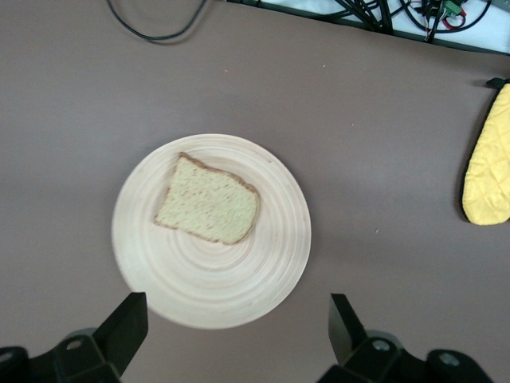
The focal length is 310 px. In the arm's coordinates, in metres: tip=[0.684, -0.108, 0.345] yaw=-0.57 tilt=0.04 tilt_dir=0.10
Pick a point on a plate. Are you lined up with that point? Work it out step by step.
Plate: pixel (201, 283)
Spot straight below the gripper: (244, 223)
Gap right in the picture ≈ -0.073 m
Gap up in the picture ≈ -0.100 m
Picture right, in the arm's axes = (cos(yaw), sin(yaw)) = (cos(-0.57), sin(-0.57)) = (0.842, -0.540)
Picture up, in the arm's axes = (-sin(yaw), cos(yaw)) = (0.540, 0.842)
Move = gap right × picture right + gap up × picture up = -0.073 × (0.842, -0.540) + (-0.100) × (0.540, 0.842) = (-0.115, -0.045) m
Goal = tip + move = (0.684, -0.108) + (-0.115, -0.045) = (0.569, -0.153) m
Distance to move = √((-0.115)² + (-0.045)²) = 0.123 m
Lined up (within 0.02 m)? 0.123 ≥ 0.02, so no
